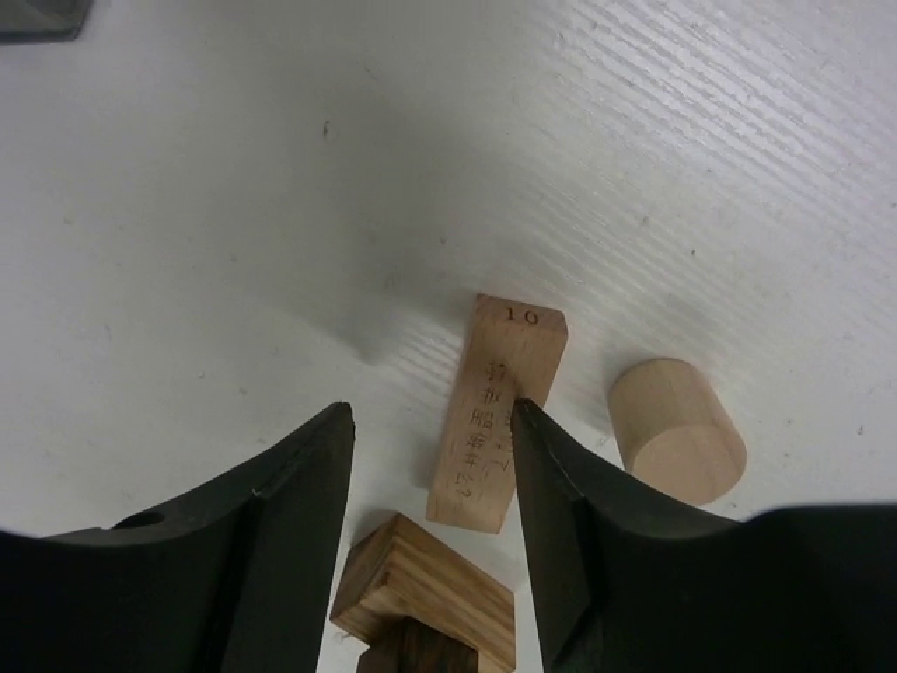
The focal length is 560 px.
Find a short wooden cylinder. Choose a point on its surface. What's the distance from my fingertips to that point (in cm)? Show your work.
Where the fingertips would meet: at (431, 412), depth ~ 14.9 cm
Short wooden cylinder: at (677, 428), depth ~ 13.2 cm
Ahead = object depth - fingertip depth = 13.2 - 14.9 = -1.7 cm
Right of the fingertips ~ 6.0 cm
Down from the fingertips ~ 0.2 cm
Straight-line distance = sqrt(ahead**2 + right**2 + down**2) = sqrt((-1.7)**2 + 6.0**2 + 0.2**2) = 6.2 cm
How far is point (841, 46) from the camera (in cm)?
11.7
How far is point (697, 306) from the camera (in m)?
0.15
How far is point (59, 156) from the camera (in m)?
0.14
